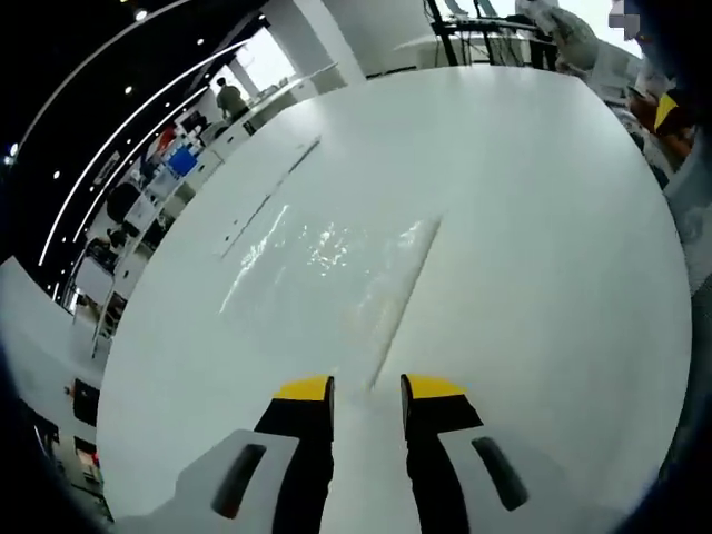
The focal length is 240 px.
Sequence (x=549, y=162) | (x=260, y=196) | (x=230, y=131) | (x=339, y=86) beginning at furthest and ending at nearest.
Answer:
(x=339, y=86) > (x=230, y=131) > (x=260, y=196) > (x=549, y=162)

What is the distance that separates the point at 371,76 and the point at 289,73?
65.60 inches

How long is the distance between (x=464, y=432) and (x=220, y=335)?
0.26m

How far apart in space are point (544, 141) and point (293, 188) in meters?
0.36

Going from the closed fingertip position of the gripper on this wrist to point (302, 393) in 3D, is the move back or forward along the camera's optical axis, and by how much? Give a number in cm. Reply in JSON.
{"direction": "back", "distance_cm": 3.9}

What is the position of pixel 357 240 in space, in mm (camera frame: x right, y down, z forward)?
(-4, -26, 222)

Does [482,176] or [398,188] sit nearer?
[482,176]

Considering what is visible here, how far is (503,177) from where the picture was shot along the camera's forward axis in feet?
0.63

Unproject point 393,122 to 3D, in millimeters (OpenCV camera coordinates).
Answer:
(52, -243, 339)

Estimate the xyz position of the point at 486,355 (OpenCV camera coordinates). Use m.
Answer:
(0.078, 0.055, 0.127)

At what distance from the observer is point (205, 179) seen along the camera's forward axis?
5.440ft

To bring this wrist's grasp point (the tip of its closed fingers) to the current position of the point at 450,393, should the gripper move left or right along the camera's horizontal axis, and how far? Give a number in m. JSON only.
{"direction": "right", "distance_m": 0.038}

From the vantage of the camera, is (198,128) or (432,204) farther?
(198,128)

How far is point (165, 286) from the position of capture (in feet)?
1.29

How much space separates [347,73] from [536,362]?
4451 mm

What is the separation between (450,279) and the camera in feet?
0.54

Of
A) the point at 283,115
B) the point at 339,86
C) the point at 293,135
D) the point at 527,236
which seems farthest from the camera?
the point at 339,86

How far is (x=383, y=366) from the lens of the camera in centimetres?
15.0

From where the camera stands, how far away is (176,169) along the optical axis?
57.47 inches

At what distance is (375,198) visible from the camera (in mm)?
246

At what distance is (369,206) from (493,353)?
18.2cm

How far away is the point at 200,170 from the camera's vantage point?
1.60 metres

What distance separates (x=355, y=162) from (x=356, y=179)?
4.5 centimetres

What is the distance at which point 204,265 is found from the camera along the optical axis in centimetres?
34.0

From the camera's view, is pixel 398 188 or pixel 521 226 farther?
pixel 398 188

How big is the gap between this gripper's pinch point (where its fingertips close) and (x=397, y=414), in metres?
0.05

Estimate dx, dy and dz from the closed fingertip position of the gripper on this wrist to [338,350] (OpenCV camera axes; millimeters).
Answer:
(-15, 12, 45)
